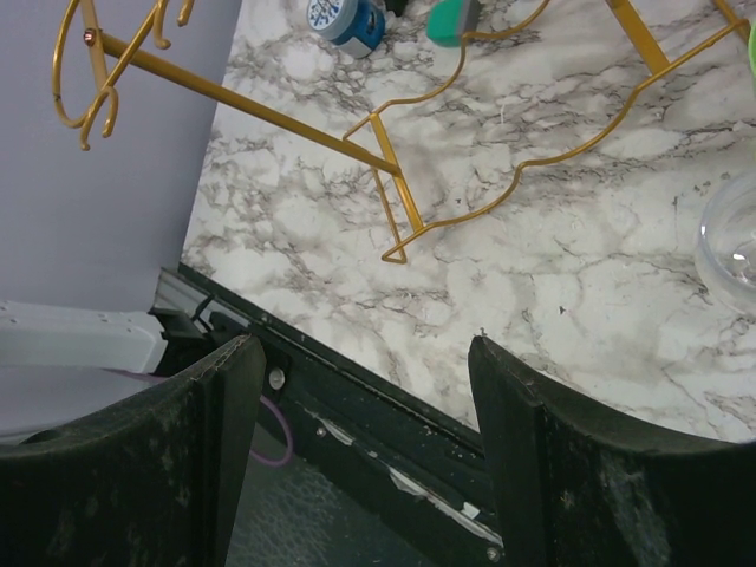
In the pointing direction, the distance still to close between the jaws and the green eraser is 438 mm.
To grasp the green eraser, the jaws have to slide right.
